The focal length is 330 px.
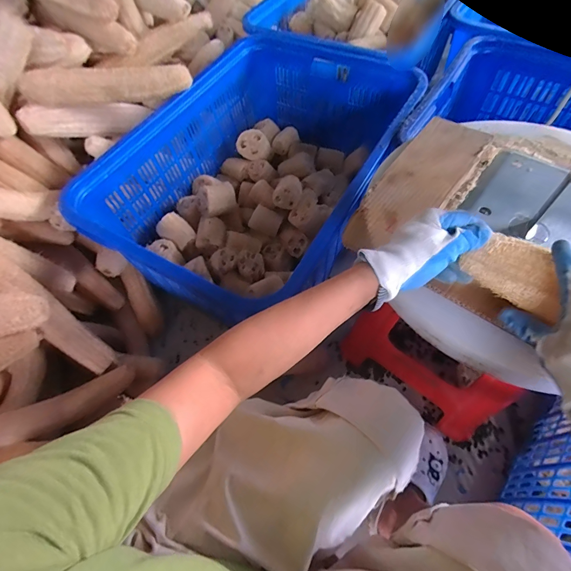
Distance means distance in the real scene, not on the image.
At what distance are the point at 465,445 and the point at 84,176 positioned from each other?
1070mm

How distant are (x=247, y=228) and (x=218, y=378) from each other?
2.484ft

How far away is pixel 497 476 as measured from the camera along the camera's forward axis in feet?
2.494

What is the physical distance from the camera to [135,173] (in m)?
0.875

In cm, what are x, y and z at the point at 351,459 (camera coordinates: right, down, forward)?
(6.9, 18.1, 35.0)

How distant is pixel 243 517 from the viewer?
37.0 cm

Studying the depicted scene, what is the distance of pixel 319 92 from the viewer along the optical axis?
111.2 centimetres

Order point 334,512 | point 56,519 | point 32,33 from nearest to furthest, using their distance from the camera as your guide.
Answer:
1. point 56,519
2. point 334,512
3. point 32,33

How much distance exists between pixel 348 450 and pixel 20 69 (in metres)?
1.089

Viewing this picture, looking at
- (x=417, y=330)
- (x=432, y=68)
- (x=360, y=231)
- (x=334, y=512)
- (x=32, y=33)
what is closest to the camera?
(x=334, y=512)

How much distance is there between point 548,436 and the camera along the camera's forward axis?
0.666m

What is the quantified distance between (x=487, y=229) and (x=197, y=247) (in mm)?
745

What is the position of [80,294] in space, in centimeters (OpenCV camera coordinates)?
(-51.1, 2.4, 83.4)

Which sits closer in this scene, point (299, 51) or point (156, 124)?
point (156, 124)

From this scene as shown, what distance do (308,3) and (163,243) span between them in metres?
1.183

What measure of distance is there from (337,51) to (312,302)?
0.975m

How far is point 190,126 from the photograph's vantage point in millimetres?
968

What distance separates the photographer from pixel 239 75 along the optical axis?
1053mm

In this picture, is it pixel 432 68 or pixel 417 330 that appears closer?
pixel 417 330

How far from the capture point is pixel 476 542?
13.00 inches

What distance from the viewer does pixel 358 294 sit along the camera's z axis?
355mm

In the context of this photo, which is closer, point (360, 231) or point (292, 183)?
point (360, 231)

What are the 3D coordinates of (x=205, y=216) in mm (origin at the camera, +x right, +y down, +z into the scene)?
(-228, -198, 954)
